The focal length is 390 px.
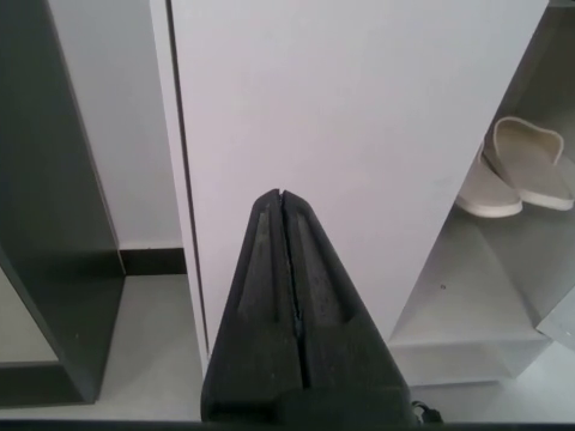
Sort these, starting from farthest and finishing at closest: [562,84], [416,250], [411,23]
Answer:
[562,84]
[416,250]
[411,23]

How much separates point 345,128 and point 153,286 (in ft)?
1.81

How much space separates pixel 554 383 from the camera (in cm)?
67.6

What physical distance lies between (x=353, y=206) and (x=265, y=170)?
9.2cm

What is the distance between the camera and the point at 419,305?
595 mm

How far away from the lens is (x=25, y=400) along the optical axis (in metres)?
0.54

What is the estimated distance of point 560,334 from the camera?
0.56 m

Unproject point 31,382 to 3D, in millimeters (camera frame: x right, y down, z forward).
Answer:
(-364, 238, 514)

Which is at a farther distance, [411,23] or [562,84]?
[562,84]

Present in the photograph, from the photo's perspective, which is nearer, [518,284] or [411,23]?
[411,23]

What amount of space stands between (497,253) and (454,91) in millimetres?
462

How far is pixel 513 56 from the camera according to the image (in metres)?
0.29

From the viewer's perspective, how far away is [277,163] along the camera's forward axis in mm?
318

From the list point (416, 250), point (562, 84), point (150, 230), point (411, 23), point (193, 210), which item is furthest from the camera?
point (150, 230)

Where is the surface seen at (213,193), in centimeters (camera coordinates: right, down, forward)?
(-6.3, -1.9, 32.9)

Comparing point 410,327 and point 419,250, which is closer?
point 419,250

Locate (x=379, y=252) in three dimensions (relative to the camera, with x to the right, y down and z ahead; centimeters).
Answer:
(9.2, 3.8, 40.8)

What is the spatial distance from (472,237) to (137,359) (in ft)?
2.00

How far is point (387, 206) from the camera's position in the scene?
1.207ft

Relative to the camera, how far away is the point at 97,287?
0.59 m

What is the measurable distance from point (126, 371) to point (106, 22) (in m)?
0.52

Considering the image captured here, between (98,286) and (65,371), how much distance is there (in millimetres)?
140

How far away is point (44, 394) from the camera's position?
532 millimetres
